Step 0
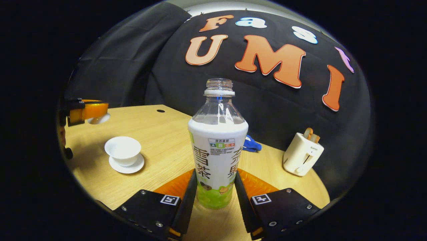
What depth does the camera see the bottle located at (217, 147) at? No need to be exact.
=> 7 cm.
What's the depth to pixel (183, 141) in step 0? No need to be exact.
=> 36 cm.
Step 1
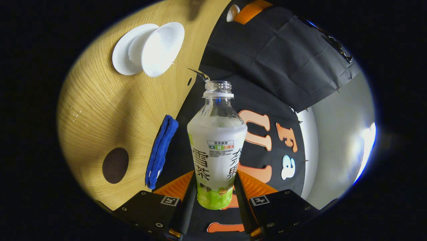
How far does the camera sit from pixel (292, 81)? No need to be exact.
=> 81 cm.
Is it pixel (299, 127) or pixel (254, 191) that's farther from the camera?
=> Pixel (299, 127).
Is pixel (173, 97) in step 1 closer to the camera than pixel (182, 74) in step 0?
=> Yes.
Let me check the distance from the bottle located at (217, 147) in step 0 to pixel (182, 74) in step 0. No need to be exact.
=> 67 cm.
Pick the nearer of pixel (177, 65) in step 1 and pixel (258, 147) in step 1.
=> Pixel (177, 65) in step 1.
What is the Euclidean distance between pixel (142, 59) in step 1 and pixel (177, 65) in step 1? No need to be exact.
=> 27 cm.
